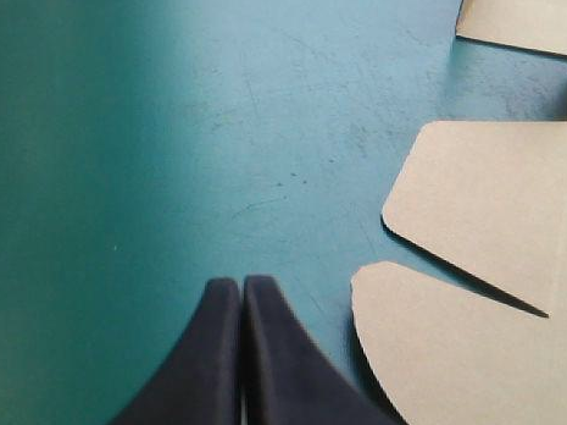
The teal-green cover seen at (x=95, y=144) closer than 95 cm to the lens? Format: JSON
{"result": true}
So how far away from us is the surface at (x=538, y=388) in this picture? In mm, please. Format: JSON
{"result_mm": 300}
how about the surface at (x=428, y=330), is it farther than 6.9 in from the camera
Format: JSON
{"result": true}
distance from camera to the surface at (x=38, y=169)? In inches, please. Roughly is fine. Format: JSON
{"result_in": 16}
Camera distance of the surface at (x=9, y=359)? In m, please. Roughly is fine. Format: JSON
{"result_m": 0.31}
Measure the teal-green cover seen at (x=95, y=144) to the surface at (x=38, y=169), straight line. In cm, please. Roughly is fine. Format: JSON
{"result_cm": 4}
